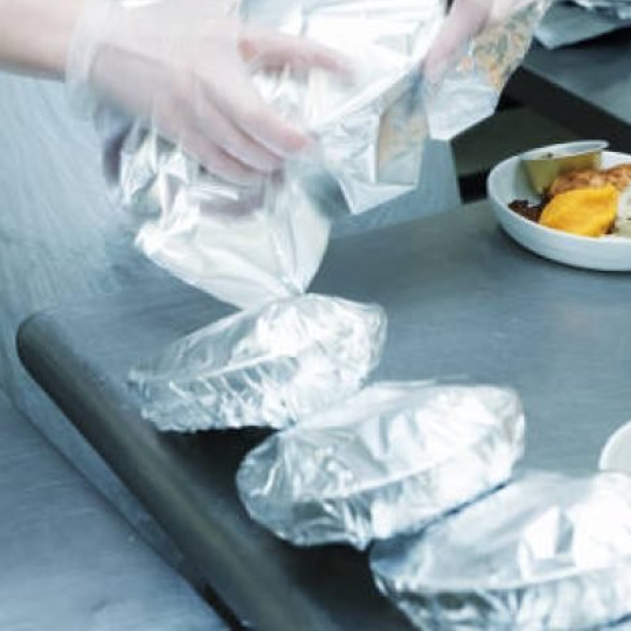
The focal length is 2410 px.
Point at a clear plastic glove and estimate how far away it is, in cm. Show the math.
Location: (195, 78)
Opposite edges: (77, 26), (307, 138)
Span in pixels = sqrt((307 - 77)^2 + (138 - 26)^2) = 256 px
True span: about 18.3 cm
Depth = focal length * true span / span in pixels = 2410 * 18.3 / 256 = 172.3 cm
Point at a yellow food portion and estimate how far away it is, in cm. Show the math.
Location: (582, 211)
Opposite edges: (539, 218), (617, 204)
Span in pixels = sqrt((617 - 539)^2 + (218 - 204)^2) = 79 px
True span: about 6.2 cm
Depth = focal length * true span / span in pixels = 2410 * 6.2 / 79 = 189.1 cm
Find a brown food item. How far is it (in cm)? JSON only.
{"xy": [598, 178], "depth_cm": 191.3}
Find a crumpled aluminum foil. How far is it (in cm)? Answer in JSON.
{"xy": [331, 111], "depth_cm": 171.8}
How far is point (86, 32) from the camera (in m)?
1.73
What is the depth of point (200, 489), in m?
1.62
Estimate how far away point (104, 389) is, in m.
1.73
